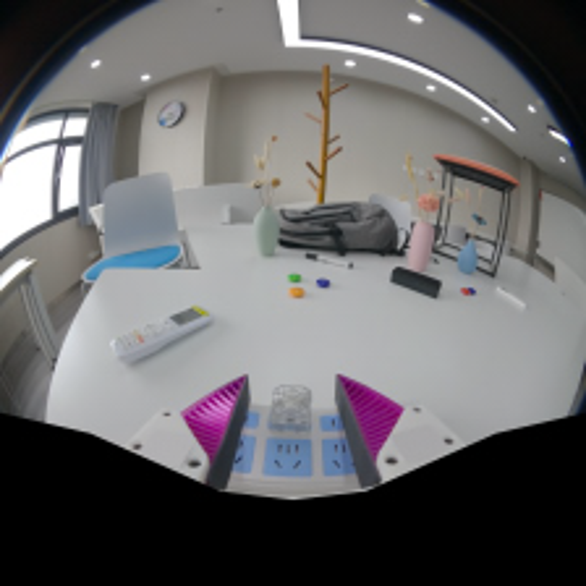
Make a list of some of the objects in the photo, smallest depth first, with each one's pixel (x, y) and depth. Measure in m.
white remote control: [142, 341], 0.255 m
pink vase: [422, 239], 0.606 m
green vase: [265, 223], 0.633 m
blue vase: [466, 260], 0.658 m
gray backpack: [346, 226], 0.711 m
white chair: [139, 226], 0.910 m
wooden coat rack: [325, 153], 1.122 m
white chair: [236, 202], 1.513 m

